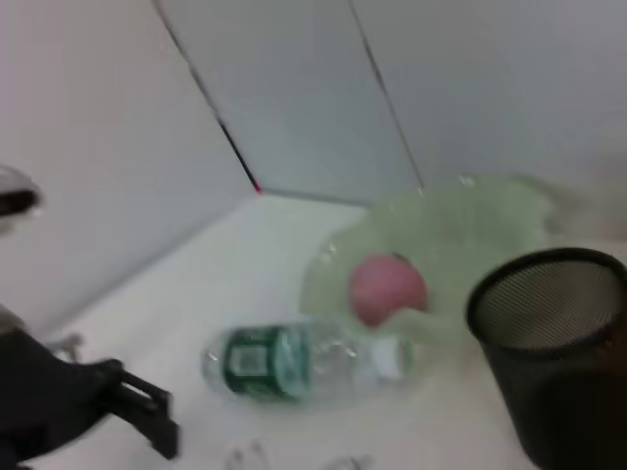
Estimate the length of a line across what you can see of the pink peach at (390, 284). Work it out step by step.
Actual size ≈ 6.3 cm
Edges: (350, 299), (420, 274)
Apparent size = √((420 - 350)² + (299 - 274)²) = 74 px
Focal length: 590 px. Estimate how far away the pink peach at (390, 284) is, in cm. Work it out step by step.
Depth = focal length · actual size / apparent size = 590 · 6.3 / 74 = 50.2 cm
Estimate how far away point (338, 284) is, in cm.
55.3
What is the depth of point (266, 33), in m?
0.685
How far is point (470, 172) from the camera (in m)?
0.569
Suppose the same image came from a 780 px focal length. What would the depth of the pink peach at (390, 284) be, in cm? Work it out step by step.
Depth = focal length · actual size / apparent size = 780 · 6.3 / 74 = 66.4 cm
